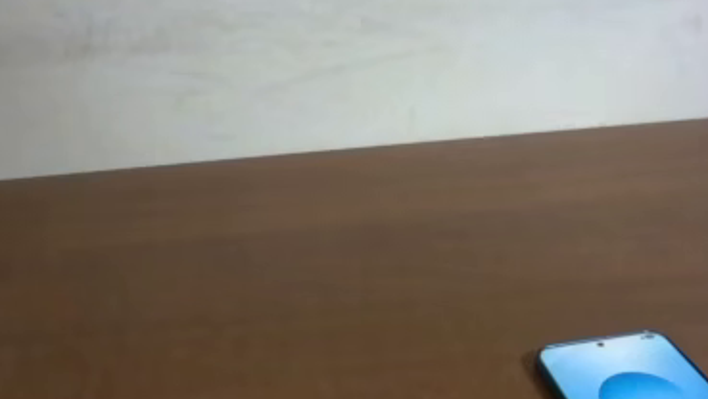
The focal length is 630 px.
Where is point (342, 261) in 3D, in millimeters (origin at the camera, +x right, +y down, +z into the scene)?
(-9, 45, 448)

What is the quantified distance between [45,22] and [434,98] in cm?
36.3

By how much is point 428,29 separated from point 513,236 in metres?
0.221

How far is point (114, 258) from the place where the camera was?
0.458 m

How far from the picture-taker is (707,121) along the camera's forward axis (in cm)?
65.4

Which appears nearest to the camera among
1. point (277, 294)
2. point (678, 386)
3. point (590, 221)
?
point (678, 386)

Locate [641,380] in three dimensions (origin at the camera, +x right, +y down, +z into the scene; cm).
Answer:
(14.6, 9.3, 32.5)

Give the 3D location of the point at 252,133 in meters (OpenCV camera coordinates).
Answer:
(-0.100, -0.064, 0.608)

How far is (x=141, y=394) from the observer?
33.3 centimetres

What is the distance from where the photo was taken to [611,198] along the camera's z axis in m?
0.518

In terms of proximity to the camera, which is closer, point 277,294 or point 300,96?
point 277,294

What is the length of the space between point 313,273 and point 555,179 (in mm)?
243

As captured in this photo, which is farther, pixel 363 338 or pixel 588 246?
pixel 588 246

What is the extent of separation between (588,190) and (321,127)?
24.7 cm

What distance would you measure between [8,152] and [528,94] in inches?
20.02

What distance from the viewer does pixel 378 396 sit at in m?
0.330

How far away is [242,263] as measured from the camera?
449 millimetres

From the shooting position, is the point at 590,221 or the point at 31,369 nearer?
the point at 31,369

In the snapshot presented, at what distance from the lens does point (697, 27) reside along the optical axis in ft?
2.031

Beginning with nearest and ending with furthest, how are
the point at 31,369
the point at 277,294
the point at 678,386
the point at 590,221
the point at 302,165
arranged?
the point at 678,386 < the point at 31,369 < the point at 277,294 < the point at 590,221 < the point at 302,165

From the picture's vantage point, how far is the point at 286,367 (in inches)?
13.80

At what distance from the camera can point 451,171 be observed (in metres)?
0.572

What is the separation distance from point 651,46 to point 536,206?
0.752 feet
